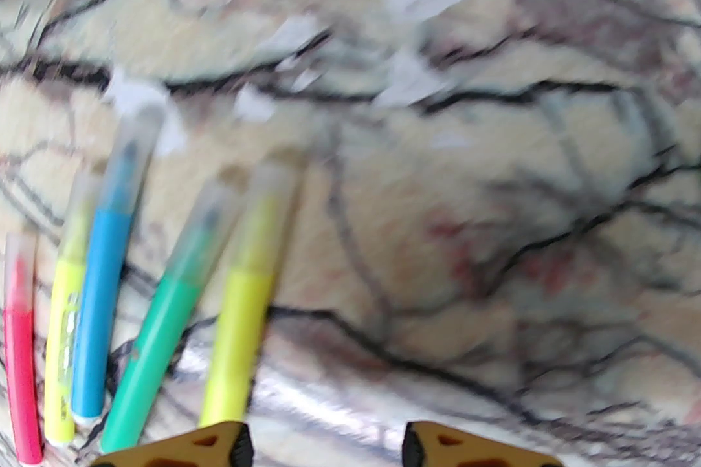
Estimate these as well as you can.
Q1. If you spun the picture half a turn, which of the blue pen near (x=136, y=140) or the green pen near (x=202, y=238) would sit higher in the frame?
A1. the green pen

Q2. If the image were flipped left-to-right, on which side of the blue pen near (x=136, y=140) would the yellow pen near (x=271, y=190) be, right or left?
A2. left

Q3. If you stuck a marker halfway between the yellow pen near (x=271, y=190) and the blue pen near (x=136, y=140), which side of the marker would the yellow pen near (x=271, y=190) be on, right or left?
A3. right

